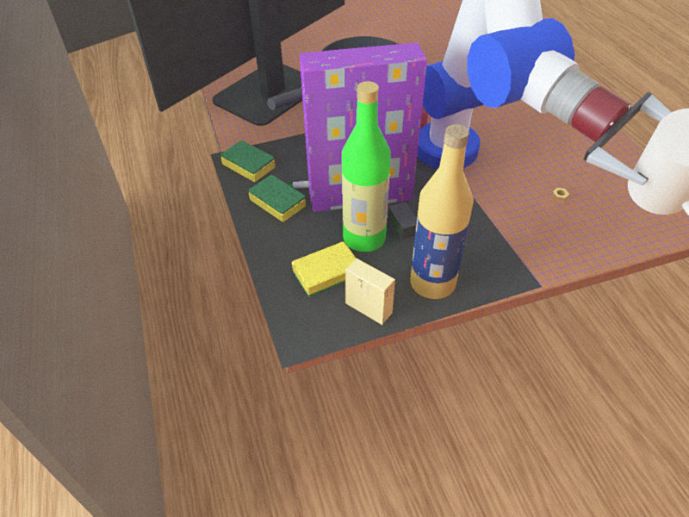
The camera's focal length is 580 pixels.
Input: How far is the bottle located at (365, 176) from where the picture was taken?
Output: 89.0 cm
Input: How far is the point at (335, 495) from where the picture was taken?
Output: 152.7 cm
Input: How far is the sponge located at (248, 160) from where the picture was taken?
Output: 114.8 cm
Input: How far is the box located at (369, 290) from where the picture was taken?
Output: 87.3 cm
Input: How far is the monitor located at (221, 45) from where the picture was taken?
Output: 116.8 cm
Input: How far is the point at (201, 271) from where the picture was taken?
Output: 205.2 cm
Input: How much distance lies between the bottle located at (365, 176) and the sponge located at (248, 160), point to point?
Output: 34.7 cm
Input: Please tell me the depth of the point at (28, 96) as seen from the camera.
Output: 119.6 cm
